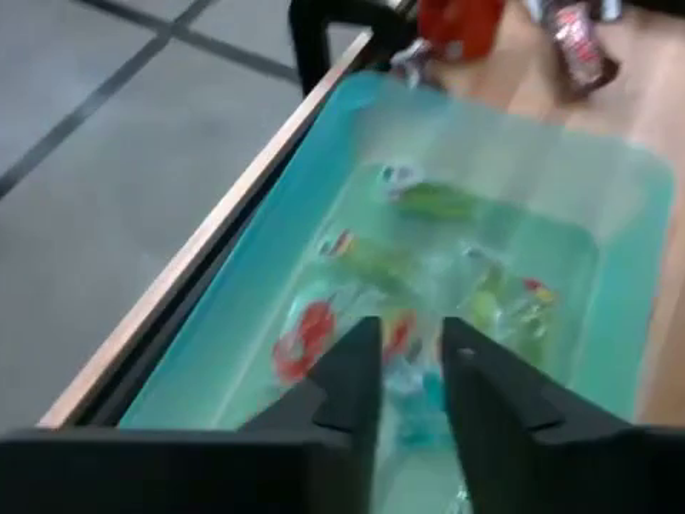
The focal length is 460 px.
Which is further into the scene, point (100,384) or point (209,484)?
point (100,384)

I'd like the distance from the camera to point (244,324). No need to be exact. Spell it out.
two hundred fifty-seven millimetres

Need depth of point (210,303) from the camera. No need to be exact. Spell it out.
two hundred nineteen millimetres

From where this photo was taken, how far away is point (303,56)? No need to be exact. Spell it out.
four hundred seven millimetres

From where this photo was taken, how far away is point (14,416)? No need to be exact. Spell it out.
one thousand one hundred sixty-one millimetres

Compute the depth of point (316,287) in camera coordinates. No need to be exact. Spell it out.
two hundred seventy-one millimetres

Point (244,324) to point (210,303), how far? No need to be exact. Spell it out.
forty-two millimetres

